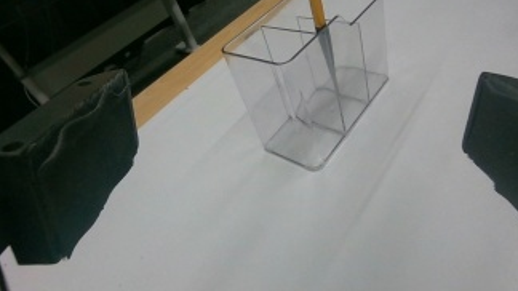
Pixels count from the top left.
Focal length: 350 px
Set the gripper width for the organizer: how wide is it?
Options: 6.9cm | 13.4cm | 25.9cm | 50.4cm
Answer: 13.4cm
